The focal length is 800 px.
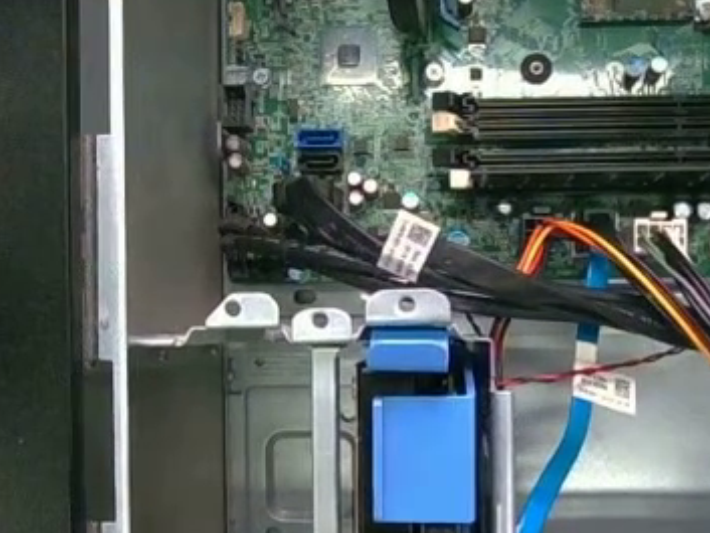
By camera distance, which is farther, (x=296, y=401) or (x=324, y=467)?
(x=296, y=401)

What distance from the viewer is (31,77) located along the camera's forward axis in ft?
0.523

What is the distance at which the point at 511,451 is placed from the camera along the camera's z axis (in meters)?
0.172

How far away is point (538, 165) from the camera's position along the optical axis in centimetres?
28.9

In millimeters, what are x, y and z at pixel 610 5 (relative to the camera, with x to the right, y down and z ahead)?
(97, -99, 305)

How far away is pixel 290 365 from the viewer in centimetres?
32.1

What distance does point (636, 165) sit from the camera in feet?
0.922

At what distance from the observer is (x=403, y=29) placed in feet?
0.947

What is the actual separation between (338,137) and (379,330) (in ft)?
0.518

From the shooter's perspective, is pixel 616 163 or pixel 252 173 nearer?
pixel 616 163

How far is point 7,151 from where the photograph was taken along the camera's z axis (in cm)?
15.9

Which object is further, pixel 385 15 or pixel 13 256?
pixel 385 15

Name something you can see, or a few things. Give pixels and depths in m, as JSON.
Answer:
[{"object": "black case wall", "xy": [31, 346], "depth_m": 0.155}, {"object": "green board", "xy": [574, 47], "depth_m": 0.306}, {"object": "disk", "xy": [427, 449], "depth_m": 0.162}, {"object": "metal drive cage", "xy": [274, 505], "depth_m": 0.317}]

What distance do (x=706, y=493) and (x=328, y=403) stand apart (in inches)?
8.23

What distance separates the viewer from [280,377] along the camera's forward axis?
32.1cm

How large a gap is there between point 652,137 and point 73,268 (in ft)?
0.711

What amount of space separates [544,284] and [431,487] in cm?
9.9

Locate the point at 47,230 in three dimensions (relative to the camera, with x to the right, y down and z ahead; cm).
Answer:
(-5.8, -0.7, 15.7)
